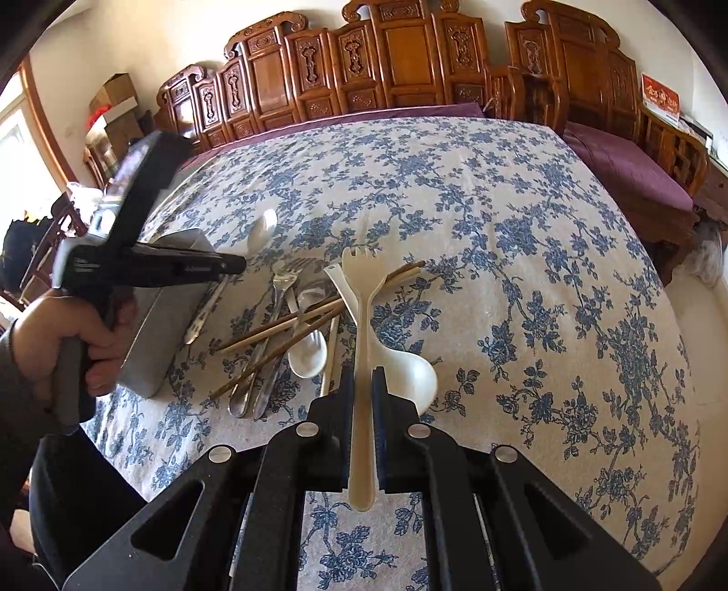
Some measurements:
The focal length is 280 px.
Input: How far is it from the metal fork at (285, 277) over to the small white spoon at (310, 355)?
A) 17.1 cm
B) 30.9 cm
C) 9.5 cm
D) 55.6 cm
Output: C) 9.5 cm
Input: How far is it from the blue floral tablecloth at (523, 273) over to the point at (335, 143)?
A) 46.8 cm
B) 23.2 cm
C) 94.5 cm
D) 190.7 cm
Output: A) 46.8 cm
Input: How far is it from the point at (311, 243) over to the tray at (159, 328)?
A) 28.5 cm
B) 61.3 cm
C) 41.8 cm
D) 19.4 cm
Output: D) 19.4 cm
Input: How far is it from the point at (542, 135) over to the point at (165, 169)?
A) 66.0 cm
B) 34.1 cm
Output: A) 66.0 cm
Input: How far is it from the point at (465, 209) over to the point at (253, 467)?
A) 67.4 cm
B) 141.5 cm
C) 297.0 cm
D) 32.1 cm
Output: D) 32.1 cm
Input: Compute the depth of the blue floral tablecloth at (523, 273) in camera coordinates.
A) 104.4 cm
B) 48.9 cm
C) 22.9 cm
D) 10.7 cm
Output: C) 22.9 cm
